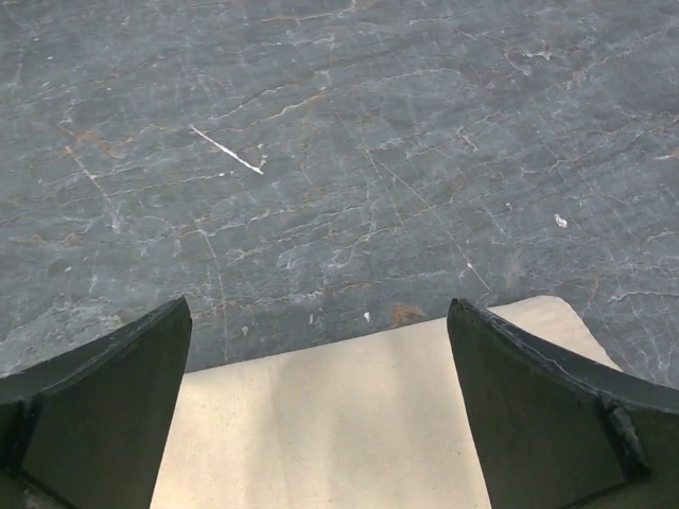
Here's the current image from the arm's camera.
1. the depth at the surface at (534, 175)? Tell me briefly.
31.7 centimeters, roughly.
2. what's the real distance the beige cloth near (330, 420) to the surface at (407, 263)
Tell me briefly.
approx 11.9 centimeters
3. the surface at (569, 86) further from lens than the surface at (502, 363)
Answer yes or no.
yes
4. Distance from the surface at (569, 86) to the surface at (411, 479)? Tell me briefly.
Roughly 30.9 centimeters.
